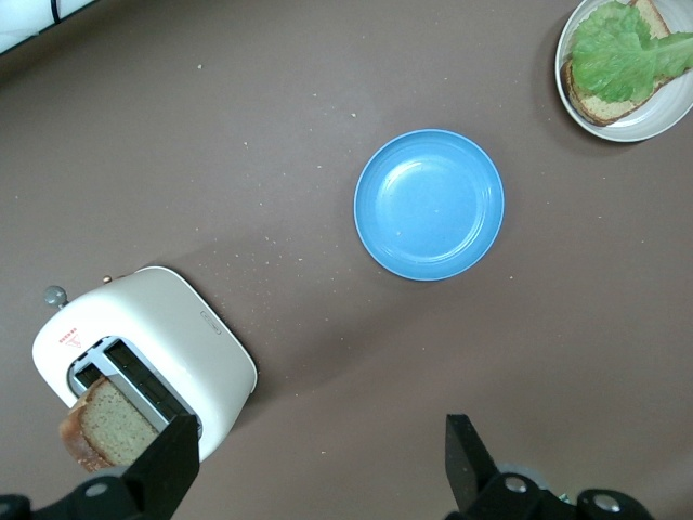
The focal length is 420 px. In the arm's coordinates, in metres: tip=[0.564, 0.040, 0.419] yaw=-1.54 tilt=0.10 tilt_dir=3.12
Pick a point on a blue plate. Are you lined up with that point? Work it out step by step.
Blue plate: at (429, 190)
Going straight down, the gripper lands at: (344, 253)
Offset right in the image ~ 0.116 m
Offset up in the image ~ 0.085 m
Image right, in the arm's axes = (cos(yaw), sin(yaw)) = (cos(-1.54), sin(-1.54)) = (0.031, -1.000)
Image up, in the arm's axes = (-sin(yaw), cos(yaw)) = (1.000, 0.031)
Move = offset right * image right + offset up * image up = 0.116 * (0.031, -1.000) + 0.085 * (1.000, 0.031) = (0.089, -0.113) m
Target = tip + move = (0.564, 0.040) + (0.089, -0.113) = (0.653, -0.073) m
Length of the move = sqrt(0.089**2 + (-0.113)**2) = 0.144 m
Lined up (within 0.02 m)? 0.144 >= 0.02, so no
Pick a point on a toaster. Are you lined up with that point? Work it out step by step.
Toaster: at (143, 330)
Going straight down, the gripper lands at: (344, 253)
Offset right in the image ~ -0.208 m
Offset up in the image ~ -0.054 m
Image right, in the arm's axes = (cos(yaw), sin(yaw)) = (cos(-1.54), sin(-1.54)) = (0.031, -1.000)
Image up, in the arm's axes = (-sin(yaw), cos(yaw)) = (1.000, 0.031)
Move = offset right * image right + offset up * image up = -0.208 * (0.031, -1.000) + (-0.054) * (1.000, 0.031) = (-0.060, 0.206) m
Target = tip + move = (0.564, 0.040) + (-0.060, 0.206) = (0.504, 0.246) m
Length of the move = sqrt((-0.060)**2 + 0.206**2) = 0.215 m
Lined up (within 0.02 m)? 0.215 >= 0.02, so no
